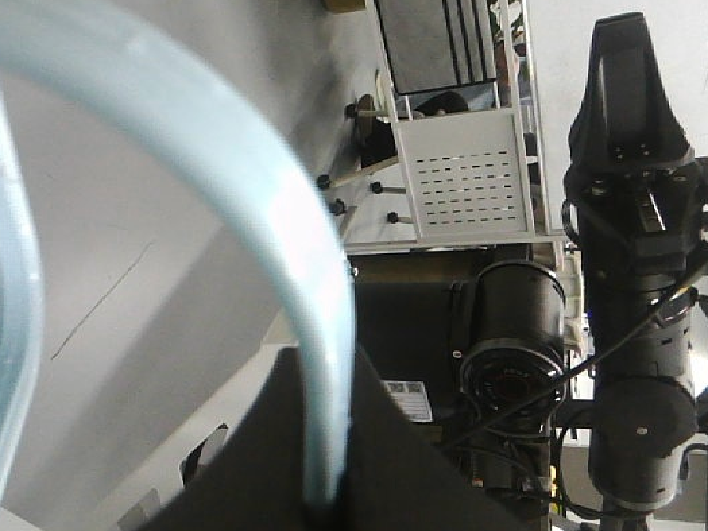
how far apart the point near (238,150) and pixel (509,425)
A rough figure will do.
I'd say 40 cm.

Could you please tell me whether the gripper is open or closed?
The gripper appears to be open, with a gap between its two pale blue fingers.

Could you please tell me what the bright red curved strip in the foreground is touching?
The curved strip in the foreground is actually pale blue, not red.

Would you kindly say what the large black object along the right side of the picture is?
A black robot arm

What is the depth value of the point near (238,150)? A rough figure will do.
It's about 8 cm away.

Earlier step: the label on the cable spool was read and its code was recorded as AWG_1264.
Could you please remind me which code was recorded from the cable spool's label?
AWG_1264

